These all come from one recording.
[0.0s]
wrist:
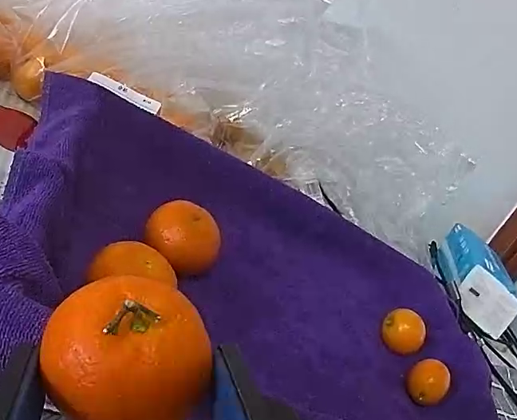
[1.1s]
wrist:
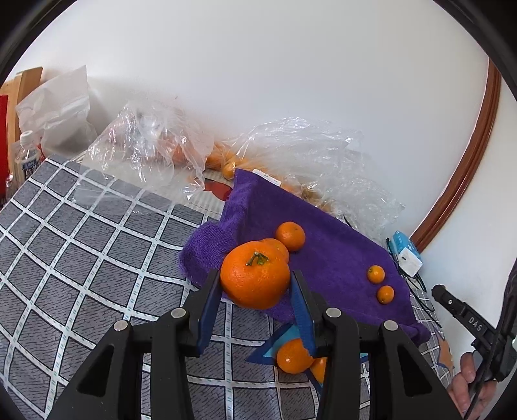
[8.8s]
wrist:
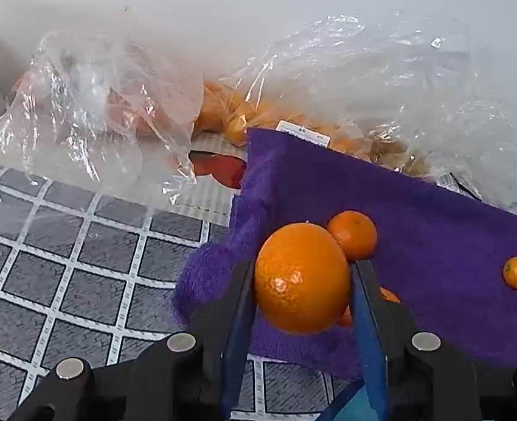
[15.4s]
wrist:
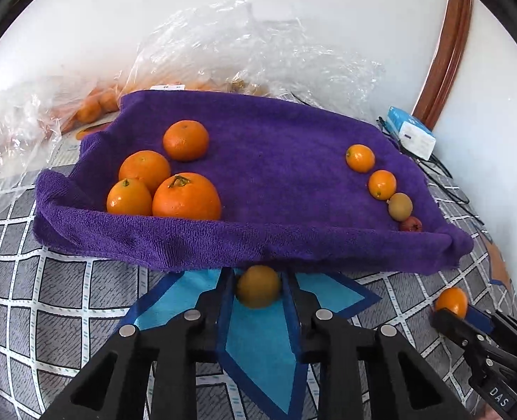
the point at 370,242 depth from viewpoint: 0.123m
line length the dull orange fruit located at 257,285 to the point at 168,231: 0.053m
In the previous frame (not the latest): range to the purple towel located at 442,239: 0.341m
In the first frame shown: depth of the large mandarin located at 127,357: 0.096m
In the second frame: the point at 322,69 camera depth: 0.315m
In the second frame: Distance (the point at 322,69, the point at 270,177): 0.280m
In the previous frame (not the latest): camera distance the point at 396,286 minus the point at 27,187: 0.036m
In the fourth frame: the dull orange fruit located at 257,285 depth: 0.106m
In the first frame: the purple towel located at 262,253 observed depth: 0.334m
